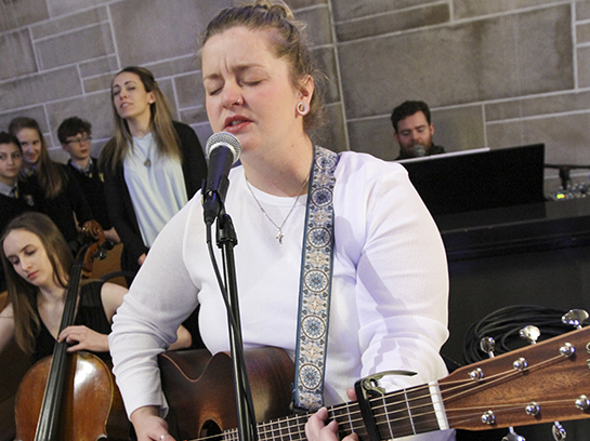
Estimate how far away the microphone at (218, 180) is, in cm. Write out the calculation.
Opposite edges: (219, 132), (211, 224)
Real size across the line of sight ≈ 13.2 cm
Size in pixels = √((219 − 211)² + (224 − 132)²) = 92 px
Focal length ≈ 600 px
Distance = focal length × real size ÷ size in pixels = 600 × 13.2 ÷ 92 = 86.1 cm
